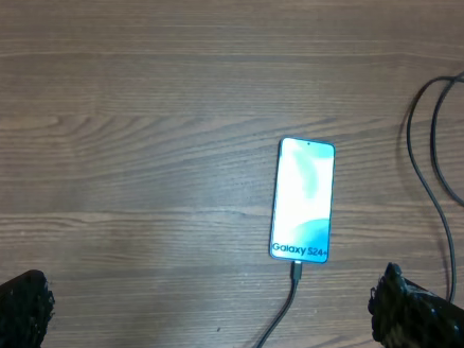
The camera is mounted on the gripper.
Q1. Must the jaws be moved left so they line up with the phone?
A1. no

Q2. How far away along the pointing direction is the phone from the gripper fingertips?
A2. about 0.313 m

